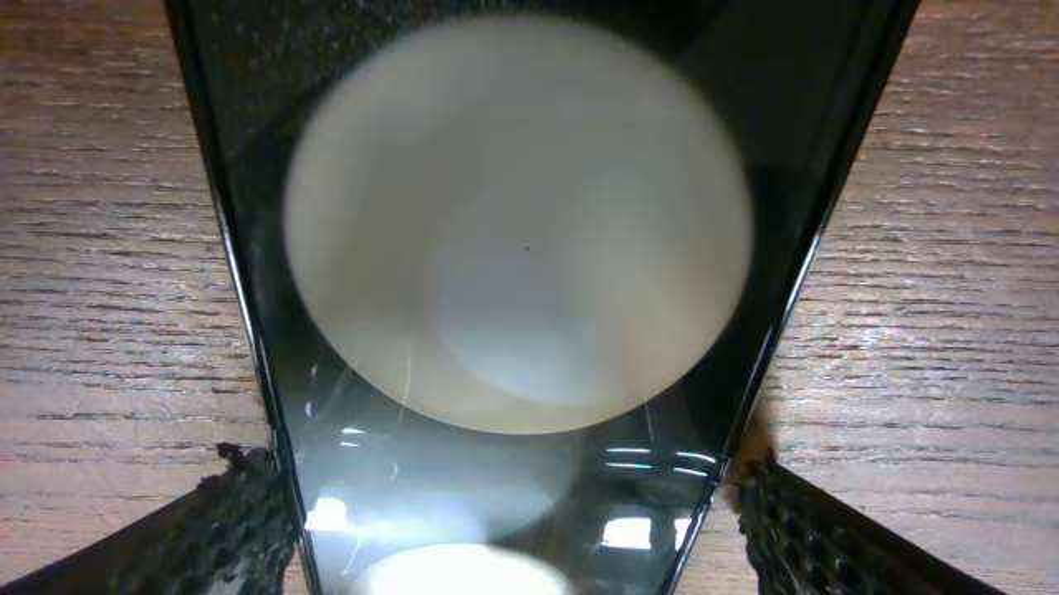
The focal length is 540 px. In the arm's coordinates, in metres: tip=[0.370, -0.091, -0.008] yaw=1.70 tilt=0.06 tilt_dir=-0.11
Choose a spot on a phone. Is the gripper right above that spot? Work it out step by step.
Phone: pixel (427, 496)
Where the gripper would land: (524, 488)
Gap right in the image: about -0.016 m
Gap up in the image: about 0.001 m
Image right, in the arm's axes = (cos(yaw), sin(yaw)) = (cos(1.70), sin(1.70)) = (-0.129, 0.992)
Image up, in the arm's axes = (-sin(yaw), cos(yaw)) = (-0.992, -0.129)
Move = gap right * image right + gap up * image up = -0.016 * (-0.129, 0.992) + 0.001 * (-0.992, -0.129) = (0.001, -0.016) m
Target = tip + move = (0.370, -0.091) + (0.001, -0.016) = (0.371, -0.107) m
Distance to move = sqrt(0.001^2 + (-0.016)^2) = 0.016 m
Lined up (within 0.02 m)? 0.016 < 0.02, so yes
